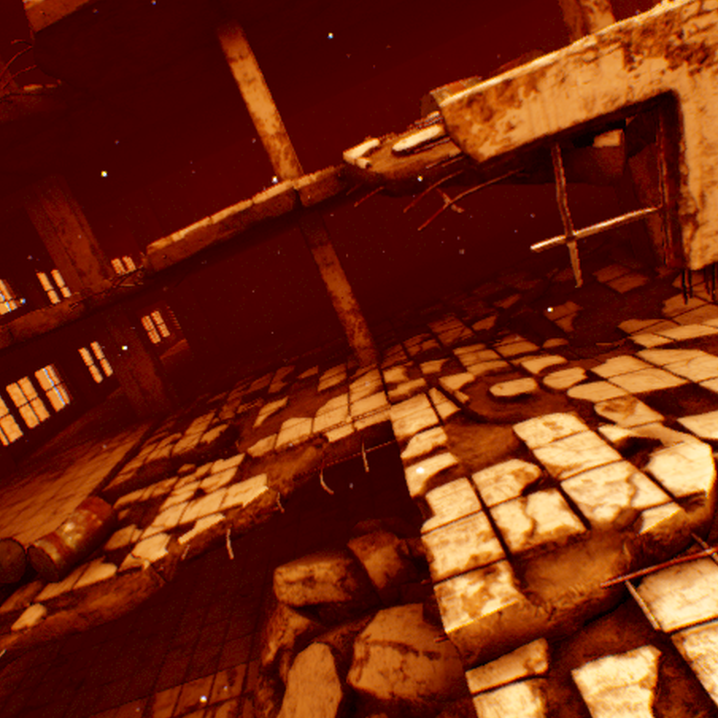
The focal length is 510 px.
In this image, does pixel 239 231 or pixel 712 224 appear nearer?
pixel 712 224

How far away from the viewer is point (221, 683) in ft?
24.6

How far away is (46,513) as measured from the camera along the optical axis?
8.01 metres

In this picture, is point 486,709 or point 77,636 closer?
point 486,709

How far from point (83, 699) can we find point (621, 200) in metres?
12.1

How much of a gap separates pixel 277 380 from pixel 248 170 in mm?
7992

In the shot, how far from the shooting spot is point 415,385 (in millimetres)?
6935

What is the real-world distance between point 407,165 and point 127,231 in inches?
797

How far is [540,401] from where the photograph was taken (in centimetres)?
561

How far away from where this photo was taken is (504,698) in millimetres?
3005

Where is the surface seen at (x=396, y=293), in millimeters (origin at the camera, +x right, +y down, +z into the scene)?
(956, -1803, 13732)

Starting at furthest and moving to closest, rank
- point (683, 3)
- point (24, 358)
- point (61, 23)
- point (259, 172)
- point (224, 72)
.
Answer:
point (259, 172)
point (24, 358)
point (224, 72)
point (61, 23)
point (683, 3)

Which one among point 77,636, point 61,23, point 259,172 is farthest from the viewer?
point 259,172

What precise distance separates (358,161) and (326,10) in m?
5.07

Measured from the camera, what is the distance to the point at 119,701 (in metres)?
7.94

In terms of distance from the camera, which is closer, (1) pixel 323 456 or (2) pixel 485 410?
(2) pixel 485 410

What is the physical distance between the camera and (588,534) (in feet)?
11.7

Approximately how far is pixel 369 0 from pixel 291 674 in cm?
1069

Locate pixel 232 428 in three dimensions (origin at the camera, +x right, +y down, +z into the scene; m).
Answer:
(-2.30, 1.23, 9.05)

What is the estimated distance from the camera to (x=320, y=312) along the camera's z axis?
16.0 meters

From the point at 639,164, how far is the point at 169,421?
32.6ft

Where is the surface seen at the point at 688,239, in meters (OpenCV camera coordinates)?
(2.28, -0.85, 3.69)

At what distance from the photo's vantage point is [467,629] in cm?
320
